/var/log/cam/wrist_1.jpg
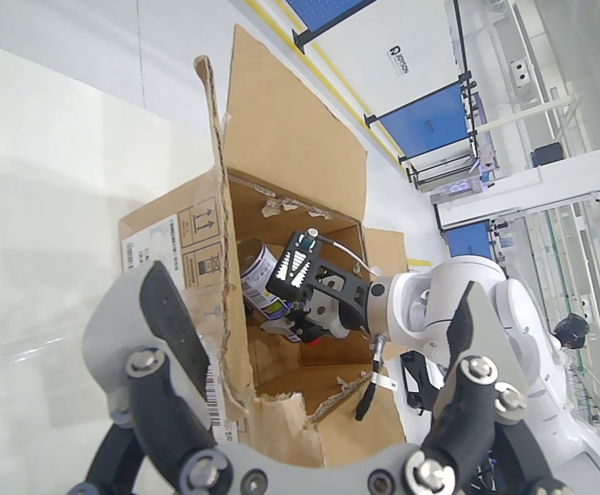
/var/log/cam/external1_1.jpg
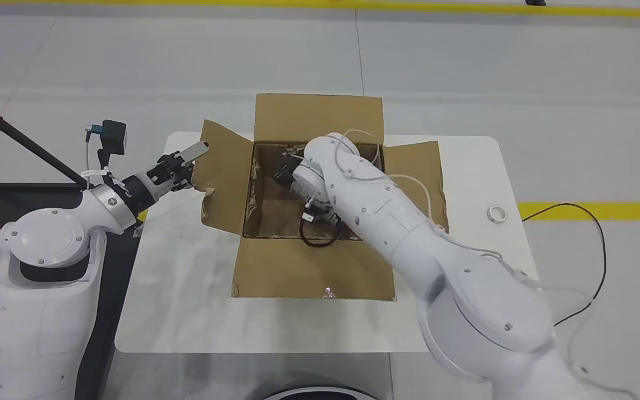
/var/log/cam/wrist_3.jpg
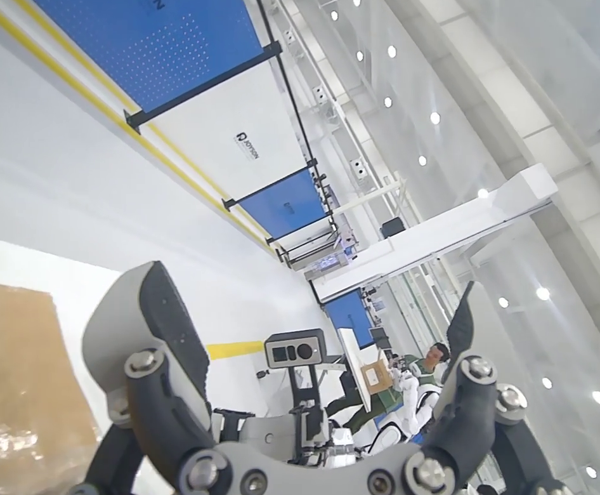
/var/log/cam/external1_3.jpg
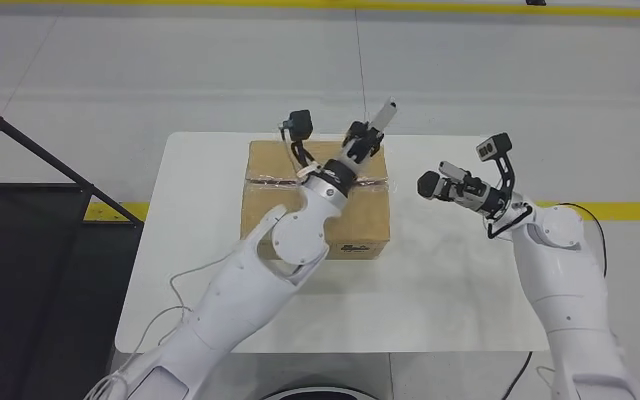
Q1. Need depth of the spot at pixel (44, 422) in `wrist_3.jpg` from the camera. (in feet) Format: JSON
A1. {"value_ft": 0.5}

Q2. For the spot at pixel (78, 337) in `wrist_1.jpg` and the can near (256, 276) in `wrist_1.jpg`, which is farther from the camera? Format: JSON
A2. {"value": "can near (256, 276) in `wrist_1.jpg`"}

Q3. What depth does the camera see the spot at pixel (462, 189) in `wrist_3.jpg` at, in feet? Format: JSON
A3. {"value_ft": 18.0}

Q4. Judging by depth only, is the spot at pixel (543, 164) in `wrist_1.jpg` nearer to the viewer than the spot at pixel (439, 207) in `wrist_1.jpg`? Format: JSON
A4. {"value": true}

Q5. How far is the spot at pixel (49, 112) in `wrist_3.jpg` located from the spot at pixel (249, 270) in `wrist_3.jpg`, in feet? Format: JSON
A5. {"value_ft": 7.4}

